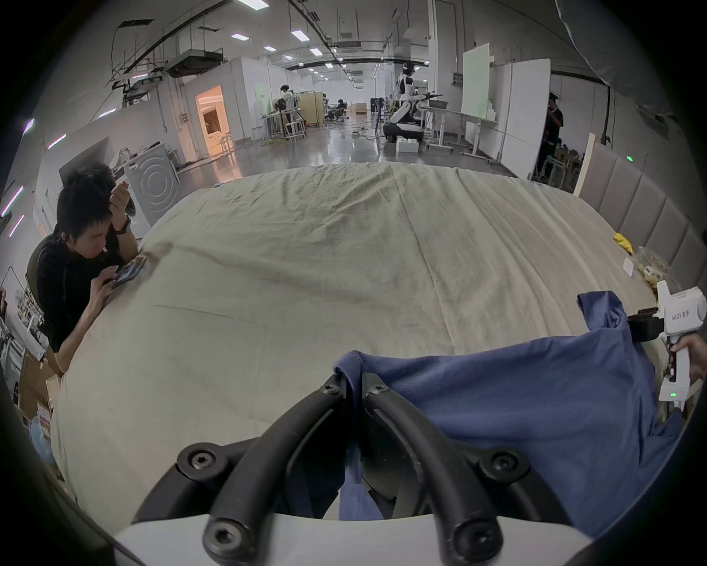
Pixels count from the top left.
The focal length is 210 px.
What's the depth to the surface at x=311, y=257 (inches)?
Approximately 12.5 in.

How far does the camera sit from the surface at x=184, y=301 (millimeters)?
It's 266 mm away.

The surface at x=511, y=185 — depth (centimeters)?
It's roughly 56.3 cm from the lens.

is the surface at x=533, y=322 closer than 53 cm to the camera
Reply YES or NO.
YES.

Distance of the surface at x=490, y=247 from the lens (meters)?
It's about 0.322 m away.

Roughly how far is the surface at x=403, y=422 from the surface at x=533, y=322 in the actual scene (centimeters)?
My estimate is 27.4 cm.

